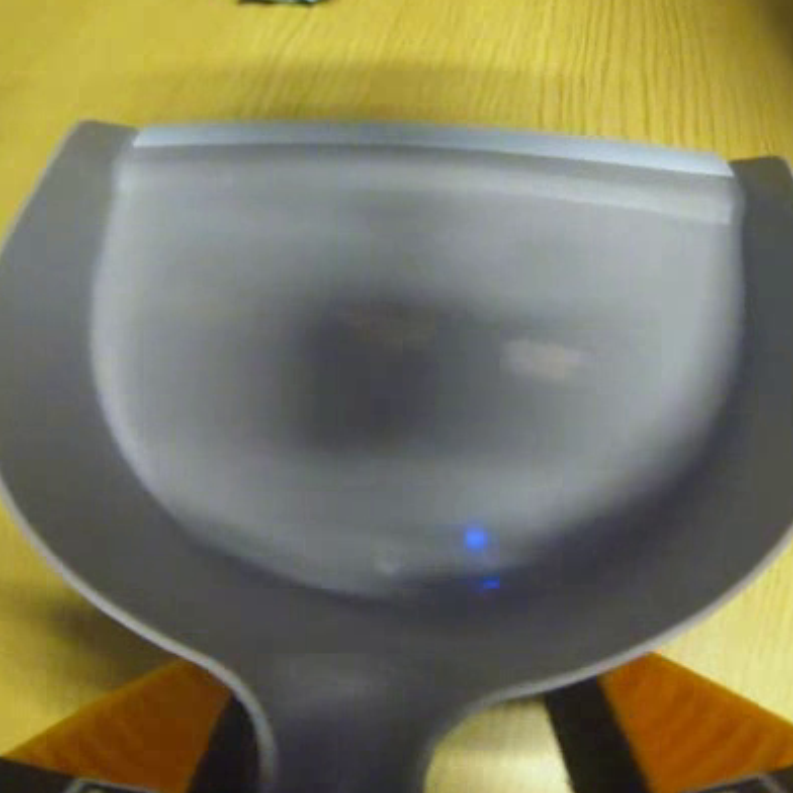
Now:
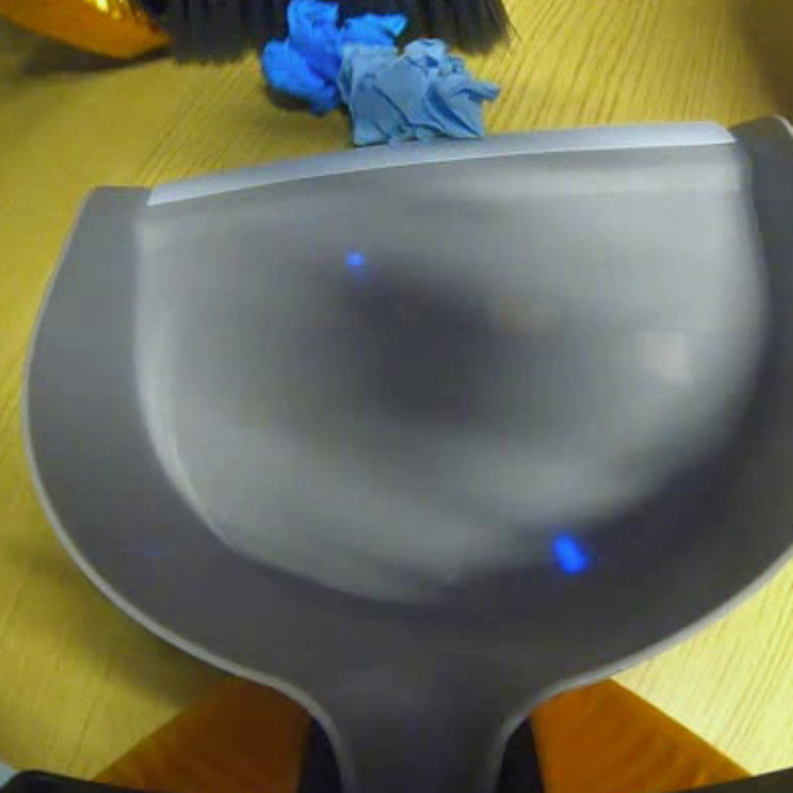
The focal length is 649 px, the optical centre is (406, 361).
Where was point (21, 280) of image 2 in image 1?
hidden
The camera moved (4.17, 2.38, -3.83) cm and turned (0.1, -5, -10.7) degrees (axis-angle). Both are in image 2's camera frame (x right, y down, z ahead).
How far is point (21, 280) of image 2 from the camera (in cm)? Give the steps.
In image 1: hidden, so can't triangulate
Depth ≈ 20.7 cm
